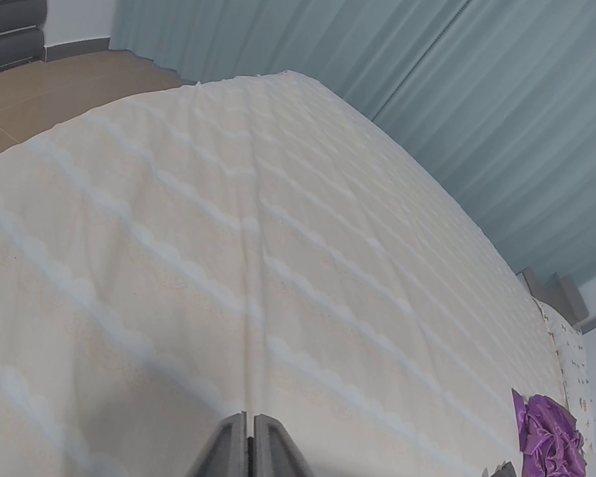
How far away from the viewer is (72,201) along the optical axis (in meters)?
0.17

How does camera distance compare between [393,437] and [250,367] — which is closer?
[250,367]

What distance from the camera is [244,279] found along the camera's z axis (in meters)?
0.23

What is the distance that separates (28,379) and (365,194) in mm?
518

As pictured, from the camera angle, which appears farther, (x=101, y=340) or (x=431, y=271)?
(x=431, y=271)

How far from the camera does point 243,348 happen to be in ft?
0.61

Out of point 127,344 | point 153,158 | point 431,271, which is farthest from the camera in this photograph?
point 431,271

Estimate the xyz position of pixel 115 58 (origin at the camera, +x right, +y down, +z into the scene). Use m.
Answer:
(-1.106, -1.240, 1.327)

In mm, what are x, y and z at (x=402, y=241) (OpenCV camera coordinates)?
(184, 2, 463)

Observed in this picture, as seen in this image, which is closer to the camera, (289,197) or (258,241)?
(258,241)

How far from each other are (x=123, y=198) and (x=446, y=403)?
435 mm

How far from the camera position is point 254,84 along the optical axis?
1.912 ft

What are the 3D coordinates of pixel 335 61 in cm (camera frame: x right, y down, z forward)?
(20.2, -84.4, 118.5)

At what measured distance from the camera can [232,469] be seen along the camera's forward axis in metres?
0.05

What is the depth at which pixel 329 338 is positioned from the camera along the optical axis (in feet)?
0.78

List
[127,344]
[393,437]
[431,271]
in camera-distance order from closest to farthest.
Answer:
[127,344] → [393,437] → [431,271]

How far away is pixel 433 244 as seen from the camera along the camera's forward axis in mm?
564

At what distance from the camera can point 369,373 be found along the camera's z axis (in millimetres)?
240

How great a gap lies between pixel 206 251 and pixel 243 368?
10.8 cm

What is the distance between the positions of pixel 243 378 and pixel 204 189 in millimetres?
195

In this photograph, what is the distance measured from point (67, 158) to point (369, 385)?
1.198 feet

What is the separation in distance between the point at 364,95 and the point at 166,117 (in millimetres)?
1169

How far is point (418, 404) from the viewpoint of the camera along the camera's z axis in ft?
0.84
